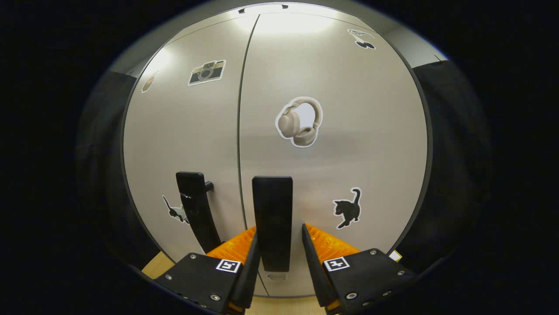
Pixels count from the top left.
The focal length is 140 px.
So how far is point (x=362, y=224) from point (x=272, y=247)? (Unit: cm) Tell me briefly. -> approx 12.3 centimetres
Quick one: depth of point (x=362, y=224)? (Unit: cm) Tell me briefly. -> 14.7 centimetres from the camera.
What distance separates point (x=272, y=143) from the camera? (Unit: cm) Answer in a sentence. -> It's roughly 13.9 centimetres from the lens.
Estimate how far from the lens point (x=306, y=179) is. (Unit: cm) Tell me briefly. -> Around 14.2 centimetres.
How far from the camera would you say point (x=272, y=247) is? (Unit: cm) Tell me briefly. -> Roughly 11.8 centimetres.
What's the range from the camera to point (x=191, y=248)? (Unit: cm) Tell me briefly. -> About 16.0 centimetres from the camera.
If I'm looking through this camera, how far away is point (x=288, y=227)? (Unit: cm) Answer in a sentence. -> That's 11.5 centimetres.
